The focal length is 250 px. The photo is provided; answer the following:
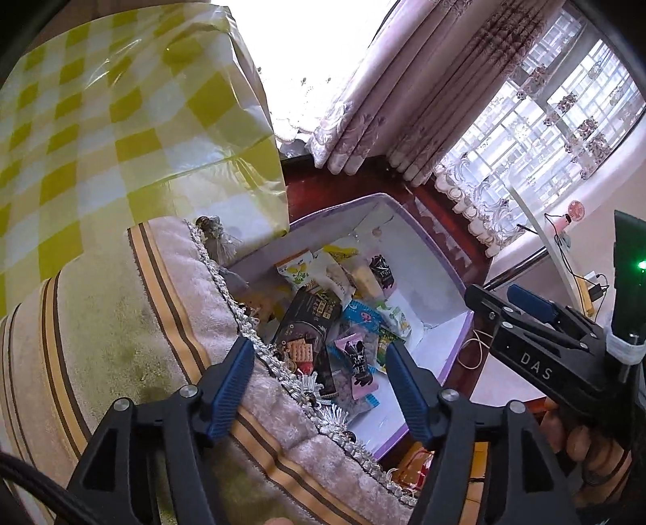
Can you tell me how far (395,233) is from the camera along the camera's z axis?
404mm

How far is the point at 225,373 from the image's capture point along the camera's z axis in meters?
0.083

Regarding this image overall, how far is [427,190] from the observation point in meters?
1.598

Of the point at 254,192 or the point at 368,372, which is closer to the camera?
the point at 254,192

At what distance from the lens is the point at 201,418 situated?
0.063m

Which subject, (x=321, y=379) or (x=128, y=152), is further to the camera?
(x=321, y=379)

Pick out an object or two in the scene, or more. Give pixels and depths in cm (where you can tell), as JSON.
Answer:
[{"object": "beaded fringe", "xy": [250, 331]}, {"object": "pink chocolate packet", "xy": [357, 362], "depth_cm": 30.2}, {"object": "yellow checked bag", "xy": [101, 121]}, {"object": "black cracker pack", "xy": [307, 327]}]

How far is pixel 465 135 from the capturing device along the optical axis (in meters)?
1.179

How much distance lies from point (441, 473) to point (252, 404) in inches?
3.04

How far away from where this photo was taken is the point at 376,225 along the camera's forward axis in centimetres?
42.0

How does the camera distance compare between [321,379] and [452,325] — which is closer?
[321,379]

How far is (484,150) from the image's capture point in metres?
1.156

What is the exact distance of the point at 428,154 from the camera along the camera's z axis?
128.3 cm

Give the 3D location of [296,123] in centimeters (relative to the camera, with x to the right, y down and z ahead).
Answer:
(-10.4, -70.1, 97.7)

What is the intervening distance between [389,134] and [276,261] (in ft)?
4.154

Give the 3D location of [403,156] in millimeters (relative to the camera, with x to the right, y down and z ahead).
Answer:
(545, -775, 1399)

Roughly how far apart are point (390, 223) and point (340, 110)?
2.584 feet

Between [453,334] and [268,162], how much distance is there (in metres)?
0.379
